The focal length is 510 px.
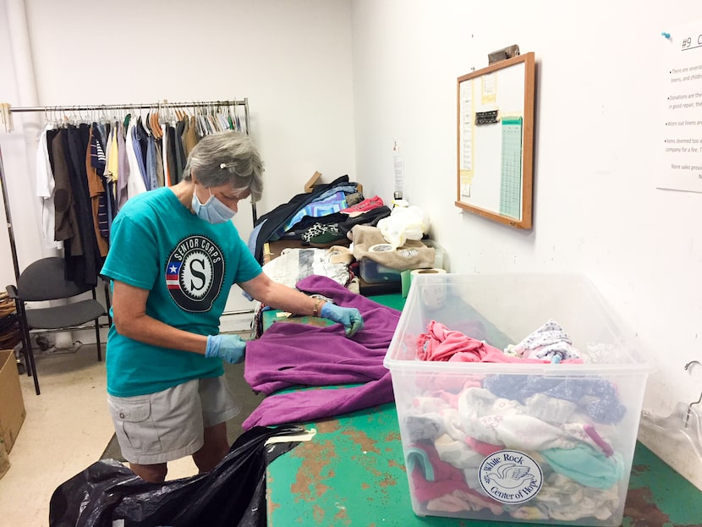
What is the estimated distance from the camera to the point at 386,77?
9.62ft

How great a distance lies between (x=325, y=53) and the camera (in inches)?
165

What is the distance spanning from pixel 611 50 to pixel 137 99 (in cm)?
381

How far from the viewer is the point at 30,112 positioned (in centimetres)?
375

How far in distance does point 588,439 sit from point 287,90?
153 inches

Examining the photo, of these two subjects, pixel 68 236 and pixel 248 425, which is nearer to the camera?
pixel 248 425

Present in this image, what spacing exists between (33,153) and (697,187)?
170 inches

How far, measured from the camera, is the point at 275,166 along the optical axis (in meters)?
4.28

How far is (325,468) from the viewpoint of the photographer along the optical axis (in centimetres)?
102

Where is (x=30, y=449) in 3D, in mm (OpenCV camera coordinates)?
(-1703, 990, 2729)

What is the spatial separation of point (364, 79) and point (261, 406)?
2.91m

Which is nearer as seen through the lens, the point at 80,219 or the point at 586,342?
the point at 586,342

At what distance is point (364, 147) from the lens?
3.82 m

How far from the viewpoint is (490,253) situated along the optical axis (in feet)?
5.35

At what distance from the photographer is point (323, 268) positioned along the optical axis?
7.52 ft

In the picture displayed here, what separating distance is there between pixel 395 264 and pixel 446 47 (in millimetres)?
832

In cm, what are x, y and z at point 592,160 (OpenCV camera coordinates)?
(51, -22, 109)

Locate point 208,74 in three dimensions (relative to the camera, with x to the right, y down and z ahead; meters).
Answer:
(-1.13, -1.50, 4.05)

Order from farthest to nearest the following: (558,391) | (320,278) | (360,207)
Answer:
(360,207), (320,278), (558,391)

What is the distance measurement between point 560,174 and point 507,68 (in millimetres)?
362

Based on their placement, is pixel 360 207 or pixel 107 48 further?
pixel 107 48

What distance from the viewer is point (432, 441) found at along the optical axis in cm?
84

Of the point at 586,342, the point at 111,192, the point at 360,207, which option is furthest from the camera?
the point at 111,192
